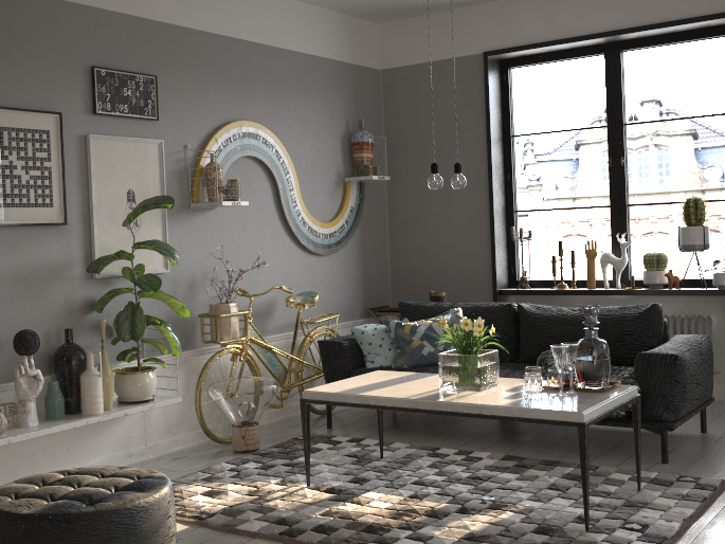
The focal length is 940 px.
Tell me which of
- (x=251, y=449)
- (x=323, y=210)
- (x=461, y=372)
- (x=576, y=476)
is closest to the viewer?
(x=461, y=372)

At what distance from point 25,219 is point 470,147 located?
372 centimetres

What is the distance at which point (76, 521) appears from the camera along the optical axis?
129 inches

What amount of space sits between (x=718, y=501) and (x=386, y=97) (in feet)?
14.5

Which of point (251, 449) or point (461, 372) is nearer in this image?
point (461, 372)

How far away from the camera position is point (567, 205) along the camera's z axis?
1544 inches

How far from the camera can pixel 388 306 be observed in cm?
768

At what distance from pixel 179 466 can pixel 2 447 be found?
1026 millimetres

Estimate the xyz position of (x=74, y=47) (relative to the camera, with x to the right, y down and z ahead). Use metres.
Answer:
(-1.59, -1.24, 5.07)

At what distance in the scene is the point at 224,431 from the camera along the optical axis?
239 inches

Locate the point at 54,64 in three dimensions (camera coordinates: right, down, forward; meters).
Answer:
(-1.66, -1.12, 4.95)

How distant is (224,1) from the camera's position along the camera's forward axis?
612 cm

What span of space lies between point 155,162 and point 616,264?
3.38 meters

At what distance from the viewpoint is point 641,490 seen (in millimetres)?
4500

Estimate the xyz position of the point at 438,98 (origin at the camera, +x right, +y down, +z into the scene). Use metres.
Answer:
(0.60, -1.38, 7.47)

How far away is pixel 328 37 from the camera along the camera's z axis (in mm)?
7125

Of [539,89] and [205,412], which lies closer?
[205,412]

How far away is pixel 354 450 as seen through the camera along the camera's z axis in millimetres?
5450

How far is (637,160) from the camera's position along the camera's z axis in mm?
37563

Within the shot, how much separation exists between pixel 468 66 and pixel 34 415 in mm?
4335

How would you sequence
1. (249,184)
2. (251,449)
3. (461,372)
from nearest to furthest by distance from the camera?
1. (461,372)
2. (251,449)
3. (249,184)

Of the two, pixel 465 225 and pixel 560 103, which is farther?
pixel 560 103

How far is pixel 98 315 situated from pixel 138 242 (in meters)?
0.47
